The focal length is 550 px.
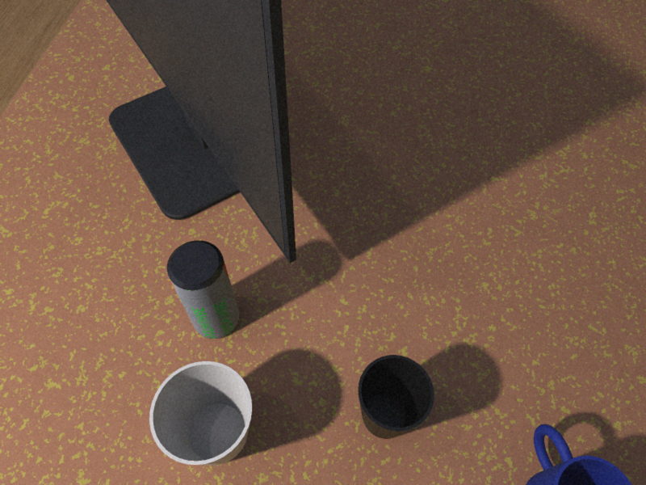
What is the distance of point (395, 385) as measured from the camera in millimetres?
562

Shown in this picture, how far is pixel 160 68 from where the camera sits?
686mm

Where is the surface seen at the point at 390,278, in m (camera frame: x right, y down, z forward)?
(0.081, 0.043, 0.657)

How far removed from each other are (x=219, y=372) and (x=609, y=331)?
44.0 cm

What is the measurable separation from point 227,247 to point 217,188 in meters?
0.084

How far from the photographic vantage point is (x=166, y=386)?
1.640ft

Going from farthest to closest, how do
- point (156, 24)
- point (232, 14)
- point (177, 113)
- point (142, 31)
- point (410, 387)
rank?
1. point (177, 113)
2. point (142, 31)
3. point (156, 24)
4. point (410, 387)
5. point (232, 14)

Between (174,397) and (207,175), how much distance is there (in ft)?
1.007

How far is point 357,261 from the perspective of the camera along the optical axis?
0.668 metres

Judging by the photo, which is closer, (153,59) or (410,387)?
(410,387)

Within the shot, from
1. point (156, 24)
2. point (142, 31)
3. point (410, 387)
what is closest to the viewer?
point (410, 387)

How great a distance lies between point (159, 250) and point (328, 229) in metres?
0.209

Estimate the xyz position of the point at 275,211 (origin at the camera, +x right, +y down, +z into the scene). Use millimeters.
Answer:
(-45, -30, 527)

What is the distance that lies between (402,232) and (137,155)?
0.365 m

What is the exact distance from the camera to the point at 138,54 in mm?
847

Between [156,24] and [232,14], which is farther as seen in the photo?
[156,24]

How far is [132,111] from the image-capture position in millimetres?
774

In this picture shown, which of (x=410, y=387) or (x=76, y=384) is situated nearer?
(x=410, y=387)

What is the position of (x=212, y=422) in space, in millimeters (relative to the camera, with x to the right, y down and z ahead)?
(-114, 185, 566)

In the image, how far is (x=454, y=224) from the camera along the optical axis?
69.7 centimetres

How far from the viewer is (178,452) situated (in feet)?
1.622

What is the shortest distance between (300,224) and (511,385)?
1.013 feet

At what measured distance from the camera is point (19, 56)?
1.756m
